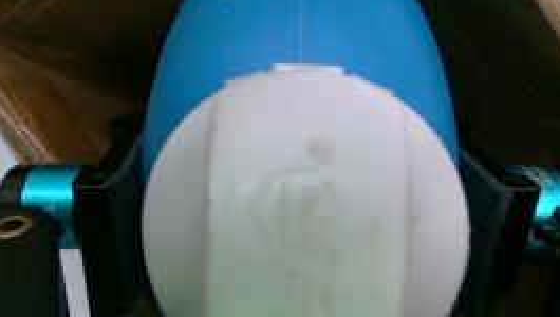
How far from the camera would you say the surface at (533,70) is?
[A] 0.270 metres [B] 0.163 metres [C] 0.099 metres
C
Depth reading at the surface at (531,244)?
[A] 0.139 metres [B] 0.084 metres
B
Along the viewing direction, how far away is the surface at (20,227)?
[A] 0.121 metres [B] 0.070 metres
B
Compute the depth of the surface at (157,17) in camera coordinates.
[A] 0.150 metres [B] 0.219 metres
A
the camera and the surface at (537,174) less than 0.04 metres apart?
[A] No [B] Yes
A
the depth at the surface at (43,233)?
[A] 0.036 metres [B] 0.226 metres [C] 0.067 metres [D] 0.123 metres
C
